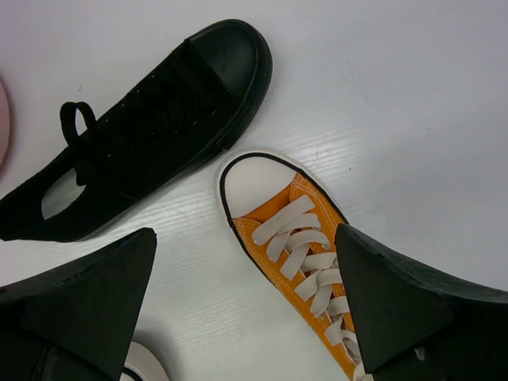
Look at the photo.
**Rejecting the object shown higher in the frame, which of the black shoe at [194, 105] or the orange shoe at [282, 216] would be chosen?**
The orange shoe

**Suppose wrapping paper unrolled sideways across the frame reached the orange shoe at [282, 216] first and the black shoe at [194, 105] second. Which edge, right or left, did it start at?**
Right

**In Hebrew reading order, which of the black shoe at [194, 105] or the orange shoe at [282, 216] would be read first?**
The orange shoe

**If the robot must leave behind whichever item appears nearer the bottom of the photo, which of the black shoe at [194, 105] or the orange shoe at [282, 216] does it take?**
The black shoe

